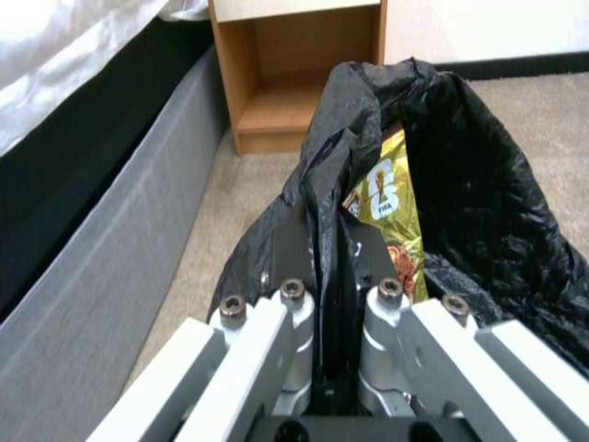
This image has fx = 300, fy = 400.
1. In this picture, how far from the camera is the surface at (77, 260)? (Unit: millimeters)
approximately 394 mm
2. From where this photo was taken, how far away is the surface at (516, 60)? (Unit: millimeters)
approximately 923 mm
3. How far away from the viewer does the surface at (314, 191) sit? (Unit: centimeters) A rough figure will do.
approximately 12 cm
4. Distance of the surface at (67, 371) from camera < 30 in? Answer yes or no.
yes
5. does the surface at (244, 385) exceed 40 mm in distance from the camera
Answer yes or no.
yes
